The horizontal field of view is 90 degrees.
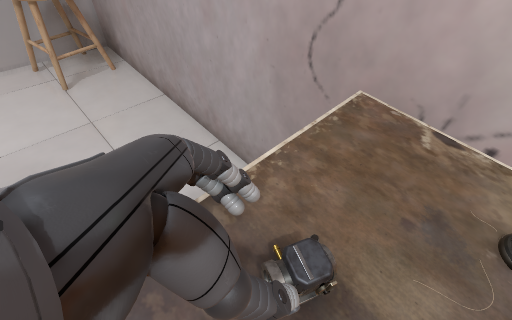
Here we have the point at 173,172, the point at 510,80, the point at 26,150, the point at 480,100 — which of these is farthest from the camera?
the point at 26,150

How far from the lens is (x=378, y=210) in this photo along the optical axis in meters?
0.324

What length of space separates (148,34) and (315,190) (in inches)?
51.20

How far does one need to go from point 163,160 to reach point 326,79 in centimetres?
64.5

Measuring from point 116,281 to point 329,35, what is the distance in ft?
2.171

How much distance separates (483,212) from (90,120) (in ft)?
4.947

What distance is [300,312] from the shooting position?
23.9cm

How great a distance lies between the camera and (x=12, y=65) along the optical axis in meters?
1.529

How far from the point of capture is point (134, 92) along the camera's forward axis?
1482mm

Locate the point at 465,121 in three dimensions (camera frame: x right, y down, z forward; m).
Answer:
(0.398, -0.073, 0.487)

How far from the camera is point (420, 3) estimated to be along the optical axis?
1.479 ft

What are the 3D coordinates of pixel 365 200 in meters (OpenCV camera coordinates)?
(0.142, 0.053, 0.333)

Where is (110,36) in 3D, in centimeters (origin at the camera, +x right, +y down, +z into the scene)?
(-95.7, -81.3, 168.7)

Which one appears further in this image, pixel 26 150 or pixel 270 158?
pixel 26 150

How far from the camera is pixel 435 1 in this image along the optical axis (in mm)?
435

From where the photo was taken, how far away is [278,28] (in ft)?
2.276

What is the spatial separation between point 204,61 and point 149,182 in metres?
1.049

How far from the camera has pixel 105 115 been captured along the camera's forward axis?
132.8cm

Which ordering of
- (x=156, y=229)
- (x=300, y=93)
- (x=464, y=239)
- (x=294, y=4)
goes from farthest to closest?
(x=300, y=93) → (x=294, y=4) → (x=464, y=239) → (x=156, y=229)

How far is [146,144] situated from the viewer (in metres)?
0.093

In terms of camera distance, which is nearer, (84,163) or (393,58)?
(84,163)

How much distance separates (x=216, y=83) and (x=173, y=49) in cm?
31.1
